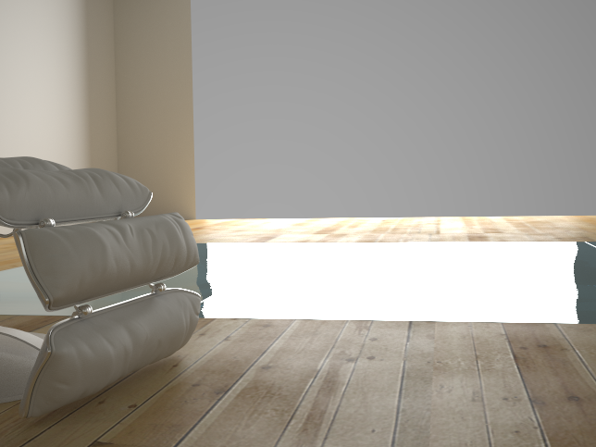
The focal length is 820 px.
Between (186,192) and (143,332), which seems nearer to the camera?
(143,332)

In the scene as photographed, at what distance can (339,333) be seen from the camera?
6.37 ft

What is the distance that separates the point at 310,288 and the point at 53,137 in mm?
4115

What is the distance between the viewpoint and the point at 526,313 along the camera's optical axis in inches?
85.7

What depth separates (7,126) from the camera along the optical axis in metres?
5.59

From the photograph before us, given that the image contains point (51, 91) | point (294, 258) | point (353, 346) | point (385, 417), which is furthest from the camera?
point (51, 91)

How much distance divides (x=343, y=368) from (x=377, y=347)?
0.68ft

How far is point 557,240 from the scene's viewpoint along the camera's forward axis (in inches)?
176

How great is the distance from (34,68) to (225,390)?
5.08m

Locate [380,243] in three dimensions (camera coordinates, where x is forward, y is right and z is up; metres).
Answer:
(4.42, 0.44, -0.11)

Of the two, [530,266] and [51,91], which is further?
[51,91]

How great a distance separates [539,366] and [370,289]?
3.65ft

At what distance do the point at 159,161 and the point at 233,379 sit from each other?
20.0 feet

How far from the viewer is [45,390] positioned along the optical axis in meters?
1.23

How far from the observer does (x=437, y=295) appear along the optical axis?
2514 millimetres

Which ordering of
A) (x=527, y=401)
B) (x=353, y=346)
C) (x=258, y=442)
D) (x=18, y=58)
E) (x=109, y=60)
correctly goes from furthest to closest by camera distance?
(x=109, y=60), (x=18, y=58), (x=353, y=346), (x=527, y=401), (x=258, y=442)

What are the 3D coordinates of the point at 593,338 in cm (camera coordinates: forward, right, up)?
(184, 65, -25)

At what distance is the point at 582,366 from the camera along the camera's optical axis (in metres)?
1.58

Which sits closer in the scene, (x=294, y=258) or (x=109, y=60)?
(x=294, y=258)

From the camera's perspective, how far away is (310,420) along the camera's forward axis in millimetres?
1257

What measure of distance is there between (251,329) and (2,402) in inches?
29.4

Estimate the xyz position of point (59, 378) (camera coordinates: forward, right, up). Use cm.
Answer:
(123, -36, -23)

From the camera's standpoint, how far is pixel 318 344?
182 centimetres
